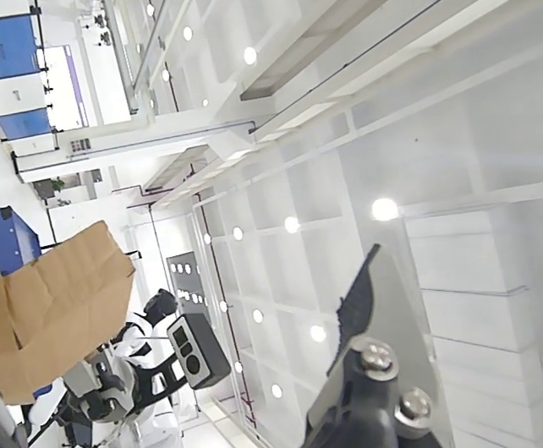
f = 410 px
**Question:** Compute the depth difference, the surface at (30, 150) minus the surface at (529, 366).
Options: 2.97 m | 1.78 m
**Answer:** 1.78 m

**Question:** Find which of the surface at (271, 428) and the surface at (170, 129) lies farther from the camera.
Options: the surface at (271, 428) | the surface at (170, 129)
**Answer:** the surface at (271, 428)

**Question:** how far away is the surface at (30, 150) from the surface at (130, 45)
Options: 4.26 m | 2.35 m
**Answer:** 2.35 m

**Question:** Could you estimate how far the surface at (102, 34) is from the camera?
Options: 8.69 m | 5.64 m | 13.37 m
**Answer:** 5.64 m

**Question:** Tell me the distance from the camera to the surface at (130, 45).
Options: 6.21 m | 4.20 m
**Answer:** 6.21 m

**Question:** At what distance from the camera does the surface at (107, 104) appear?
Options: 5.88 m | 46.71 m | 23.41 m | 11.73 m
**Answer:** 5.88 m

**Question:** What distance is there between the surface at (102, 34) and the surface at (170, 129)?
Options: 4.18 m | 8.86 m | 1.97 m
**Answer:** 1.97 m

